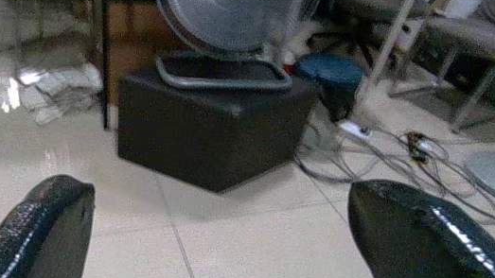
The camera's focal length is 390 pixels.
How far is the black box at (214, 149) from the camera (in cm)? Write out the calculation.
True size ~ 29.5 cm
Opposite edges: (212, 190), (219, 90)
Size in the image = sqrt((219 - 212)**2 + (190 - 90)**2) = 100 px
Distance = focal length * true size / size in the image = 390 * 29.5 / 100 = 115.0 cm
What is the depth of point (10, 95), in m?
1.437
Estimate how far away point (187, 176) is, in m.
1.155
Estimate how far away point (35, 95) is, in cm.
141.5
